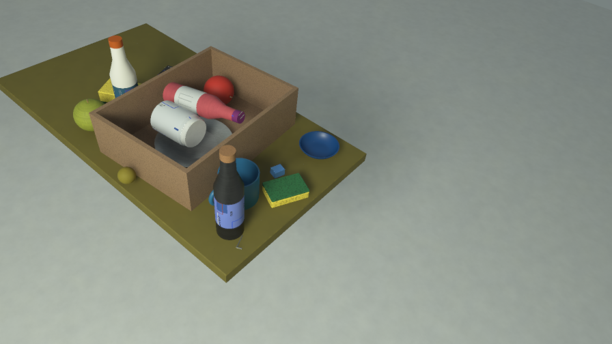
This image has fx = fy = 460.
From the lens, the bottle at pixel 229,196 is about 867 mm away.
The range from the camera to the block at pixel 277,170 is 1096 mm.
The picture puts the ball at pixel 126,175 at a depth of 1020 mm.
